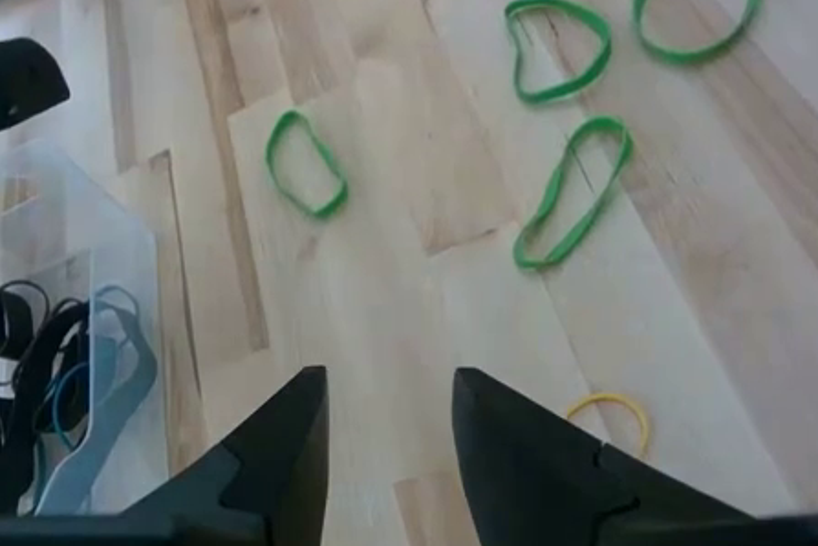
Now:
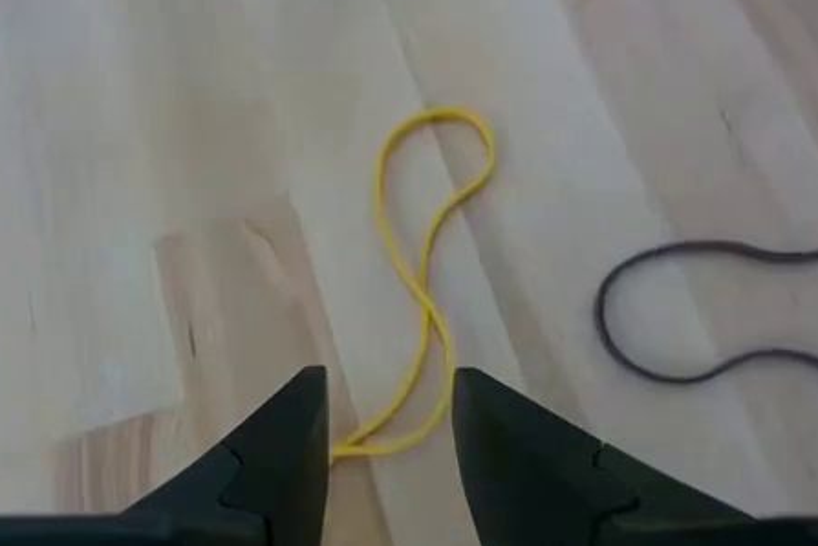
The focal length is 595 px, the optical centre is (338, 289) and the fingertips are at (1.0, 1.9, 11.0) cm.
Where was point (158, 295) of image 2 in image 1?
[399, 525]
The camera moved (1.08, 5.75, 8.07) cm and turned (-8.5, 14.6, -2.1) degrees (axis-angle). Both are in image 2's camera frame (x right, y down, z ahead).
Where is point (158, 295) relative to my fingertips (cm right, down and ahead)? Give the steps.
Same point in image 1: (399, 525)
Lens distortion: small
Corrected for the turn = (399, 525) rotated by (8.5, -14.6, 2.1) degrees = (240, 428)
Disparity in y = 428 - 295 = 133 px
Pixels from centre = 428 - 289 = 139 px
Depth = (focal length × move down - pixels from centre × move ahead) / disparity = (595 × 5.75 - 139 × 8.07) / 133 = (3421.25 - 1121.73) / 133 = 2299.52 / 133 = 17.3 cm
Right of the camera = (x - centre x) × depth / focal length = (158 - 338) × 17.3 / 595 = -5.2 cm
Down from the camera = (y - centre y) × depth / focal length = (295 - 289) × 17.3 / 595 = 0.2 cm
Offset = (right, down, depth) - fingertips = (-5.2, 0.2, 17.3) - (1.0, 1.9, 11.0) = (-6.2, -1.7, 6.3) cm
Would closing now pinch that exact spot? no
